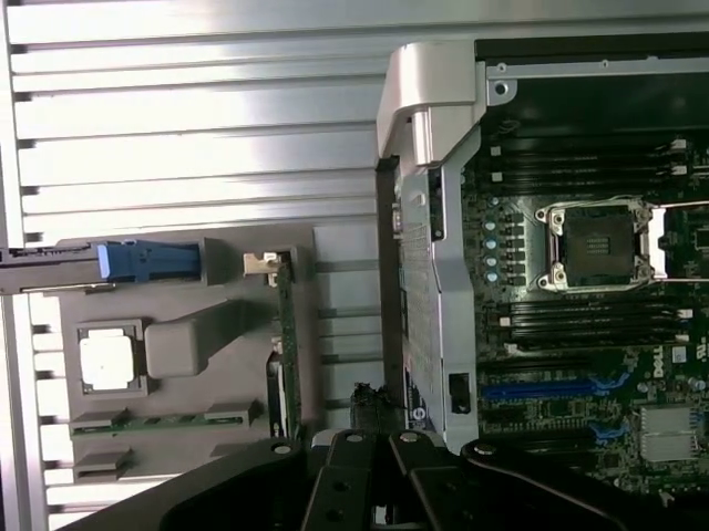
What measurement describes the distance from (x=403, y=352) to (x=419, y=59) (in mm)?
222

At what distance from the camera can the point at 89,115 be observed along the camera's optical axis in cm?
37.1

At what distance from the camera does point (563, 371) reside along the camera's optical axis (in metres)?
0.36

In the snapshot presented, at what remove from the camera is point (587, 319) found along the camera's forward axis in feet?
1.18

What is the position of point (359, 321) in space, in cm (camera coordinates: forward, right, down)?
(37.8, 0.5, 4.4)

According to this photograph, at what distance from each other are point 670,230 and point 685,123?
85mm

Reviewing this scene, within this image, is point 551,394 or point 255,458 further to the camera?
point 551,394

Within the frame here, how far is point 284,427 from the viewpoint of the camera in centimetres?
29.9

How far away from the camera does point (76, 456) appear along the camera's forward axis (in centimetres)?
37.1

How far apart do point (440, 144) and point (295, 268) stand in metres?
0.16

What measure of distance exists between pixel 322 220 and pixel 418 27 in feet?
0.60

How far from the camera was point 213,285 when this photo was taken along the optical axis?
343mm

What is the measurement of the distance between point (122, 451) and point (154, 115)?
289 millimetres

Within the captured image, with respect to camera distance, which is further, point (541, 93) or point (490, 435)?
point (490, 435)

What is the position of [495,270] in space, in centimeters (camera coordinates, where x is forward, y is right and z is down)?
(35.7, 11.6, 0.0)

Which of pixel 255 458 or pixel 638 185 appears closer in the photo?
pixel 255 458

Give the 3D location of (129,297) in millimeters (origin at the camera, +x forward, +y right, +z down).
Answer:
(368, -190, 22)

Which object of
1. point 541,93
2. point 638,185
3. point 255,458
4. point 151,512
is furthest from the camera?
point 638,185

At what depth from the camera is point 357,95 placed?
370 mm

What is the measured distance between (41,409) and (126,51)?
320mm

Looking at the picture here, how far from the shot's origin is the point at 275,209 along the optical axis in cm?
37.4

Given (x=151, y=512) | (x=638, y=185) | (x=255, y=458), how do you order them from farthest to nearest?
(x=638, y=185), (x=255, y=458), (x=151, y=512)

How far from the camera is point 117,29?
0.37m
